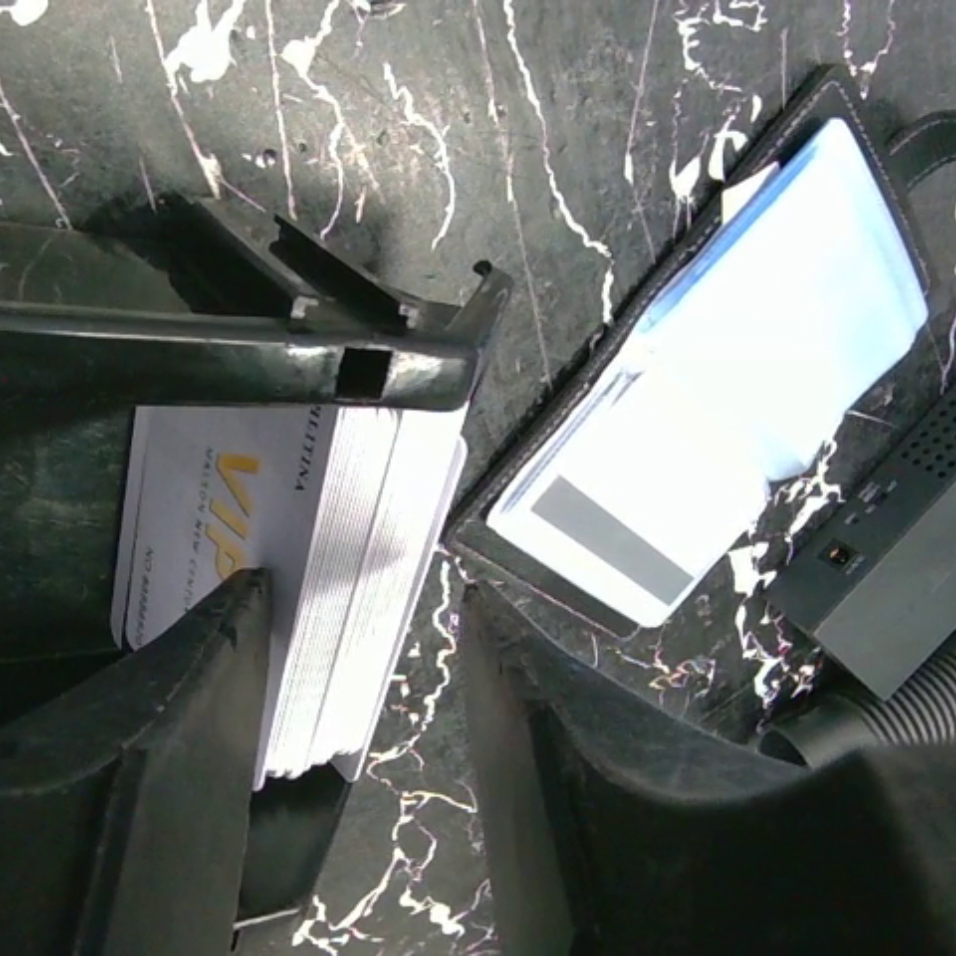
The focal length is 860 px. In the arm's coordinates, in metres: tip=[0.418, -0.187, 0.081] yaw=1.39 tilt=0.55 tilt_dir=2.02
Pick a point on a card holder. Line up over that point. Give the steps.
Card holder: at (951, 138)
Spot straight below the gripper: (355, 581)
Offset right in the picture: about 0.206 m
Offset up in the picture: about 0.050 m
Picture right, in the arm's axes = (cos(yaw), sin(yaw)) = (cos(1.39), sin(1.39)) = (0.180, 0.984)
Picture up, in the arm's axes = (-sin(yaw), cos(yaw)) = (-0.984, 0.180)
Move = offset right * picture right + offset up * picture up = 0.206 * (0.180, 0.984) + 0.050 * (-0.984, 0.180) = (-0.012, 0.212) m
Goal = tip + move = (0.418, -0.187) + (-0.012, 0.212) = (0.406, 0.025) m
Distance to move = sqrt((-0.012)^2 + 0.212^2) = 0.212 m
Already lined up (within 0.02 m)? 0.212 >= 0.02, so no
